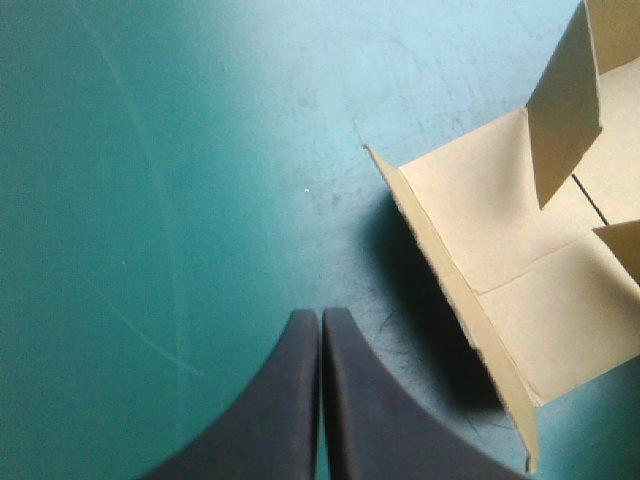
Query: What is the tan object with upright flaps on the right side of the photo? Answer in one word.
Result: Box
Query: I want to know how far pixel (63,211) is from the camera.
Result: Roughly 355 mm.
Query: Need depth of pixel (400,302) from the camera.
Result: Roughly 333 mm.
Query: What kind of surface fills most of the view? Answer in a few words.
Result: A plain teal-green surface
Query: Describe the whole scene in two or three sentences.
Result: An open tan cardboard box with raised flaps sits at the right side of the view, partly cut off by the edge. The rest of the scene is a mostly bare teal-green surface with some faint pale curved marks. Dark gripper fingers point up from the bottom edge.
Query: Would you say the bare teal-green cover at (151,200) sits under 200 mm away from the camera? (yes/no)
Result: No
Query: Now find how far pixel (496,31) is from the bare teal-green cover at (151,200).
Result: About 293 mm apart.
